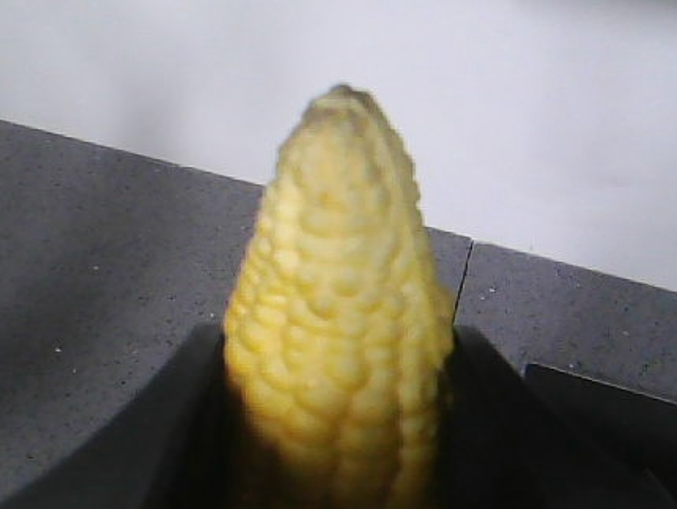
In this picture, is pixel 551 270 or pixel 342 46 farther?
pixel 551 270

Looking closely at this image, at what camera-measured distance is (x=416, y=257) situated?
102 mm

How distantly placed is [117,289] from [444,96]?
0.30m

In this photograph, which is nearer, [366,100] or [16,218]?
[366,100]

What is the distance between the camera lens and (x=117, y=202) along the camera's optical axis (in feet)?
2.27

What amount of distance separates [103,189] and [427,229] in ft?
0.96

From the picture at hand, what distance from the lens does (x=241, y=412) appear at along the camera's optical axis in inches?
4.15

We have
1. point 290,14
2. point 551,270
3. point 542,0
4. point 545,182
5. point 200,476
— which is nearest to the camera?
point 200,476

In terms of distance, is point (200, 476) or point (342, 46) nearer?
point (200, 476)

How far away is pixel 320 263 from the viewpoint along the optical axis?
0.10 metres

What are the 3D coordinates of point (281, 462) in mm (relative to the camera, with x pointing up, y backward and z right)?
(-26, -103, -7)

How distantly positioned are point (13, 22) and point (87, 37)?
7.0cm

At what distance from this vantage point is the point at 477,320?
0.62 m

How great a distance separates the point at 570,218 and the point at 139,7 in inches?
14.79

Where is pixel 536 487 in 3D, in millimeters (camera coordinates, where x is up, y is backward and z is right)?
(-23, -79, 19)

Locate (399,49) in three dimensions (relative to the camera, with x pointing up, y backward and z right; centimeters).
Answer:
(14.6, -54.4, 4.3)

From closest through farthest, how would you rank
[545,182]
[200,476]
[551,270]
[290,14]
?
[200,476], [290,14], [545,182], [551,270]

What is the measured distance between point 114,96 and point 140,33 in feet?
0.29

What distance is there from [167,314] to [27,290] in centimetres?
11.6

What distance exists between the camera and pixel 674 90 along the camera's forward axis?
19.83 inches

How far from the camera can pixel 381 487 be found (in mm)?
104

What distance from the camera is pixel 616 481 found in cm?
8.1

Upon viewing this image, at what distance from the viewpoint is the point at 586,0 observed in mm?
474
